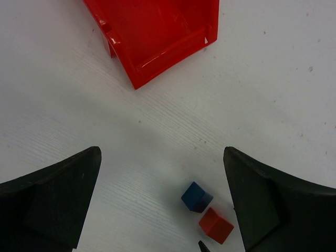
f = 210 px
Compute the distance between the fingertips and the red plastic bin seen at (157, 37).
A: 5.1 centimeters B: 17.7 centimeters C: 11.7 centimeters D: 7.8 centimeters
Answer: B: 17.7 centimeters
